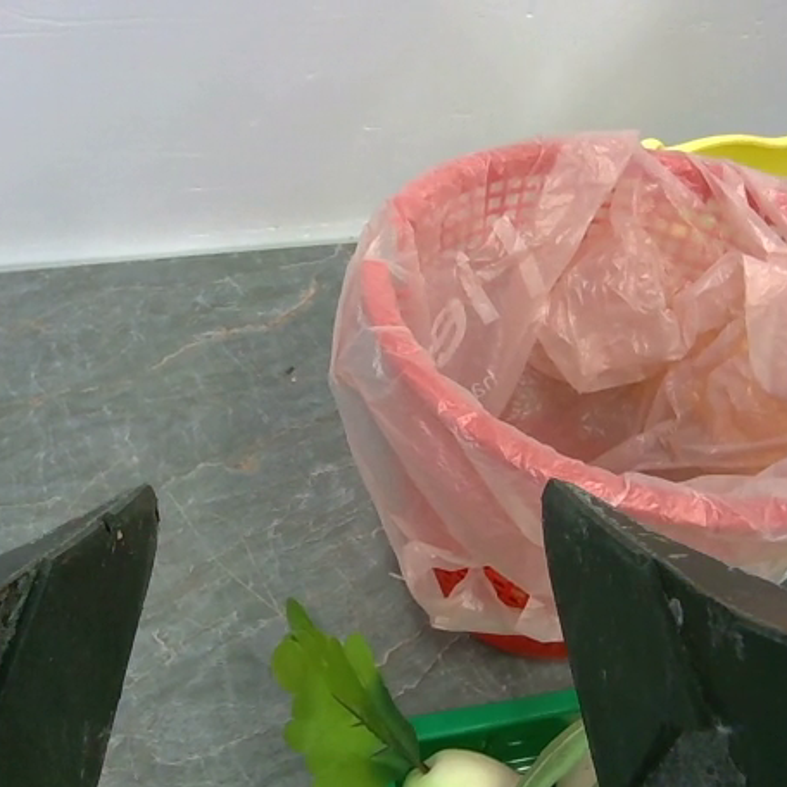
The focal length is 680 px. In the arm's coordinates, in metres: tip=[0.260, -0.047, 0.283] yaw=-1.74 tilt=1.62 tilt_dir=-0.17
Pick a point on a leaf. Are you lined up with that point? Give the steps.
Leaf: pixel (359, 746)
Where the gripper would land, going straight down: (343, 748)
Error right in the picture: about 0.007 m
Error up in the picture: about 0.003 m
Picture right, in the arm's axes = (cos(yaw), sin(yaw)) = (cos(-1.74), sin(-1.74)) = (-0.168, -0.986)
Picture up, in the arm's axes = (-sin(yaw), cos(yaw)) = (0.986, -0.168)
Move = error right * picture right + error up * picture up = 0.007 * (-0.168, -0.986) + 0.003 * (0.986, -0.168) = (0.002, -0.007) m
Goal = tip + move = (0.260, -0.047) + (0.002, -0.007) = (0.262, -0.054) m
Length of the move = sqrt(0.002^2 + (-0.007)^2) = 0.007 m
Lined up (within 0.02 m)? 0.007 < 0.02, so yes
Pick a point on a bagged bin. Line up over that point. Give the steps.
Bagged bin: pixel (660, 328)
Where the gripper would land, going straight down: (343, 748)
Error right in the picture: about 0.168 m
Error up in the picture: about 0.191 m
Picture right, in the arm's axes = (cos(yaw), sin(yaw)) = (cos(-1.74), sin(-1.74)) = (-0.168, -0.986)
Picture up, in the arm's axes = (-sin(yaw), cos(yaw)) = (0.986, -0.168)
Move = error right * picture right + error up * picture up = 0.168 * (-0.168, -0.986) + 0.191 * (0.986, -0.168) = (0.160, -0.198) m
Goal = tip + move = (0.260, -0.047) + (0.160, -0.198) = (0.420, -0.245) m
Length of the move = sqrt(0.160^2 + (-0.198)^2) = 0.255 m
Lined up before the move (within 0.02 m)? 0.255 >= 0.02, so no
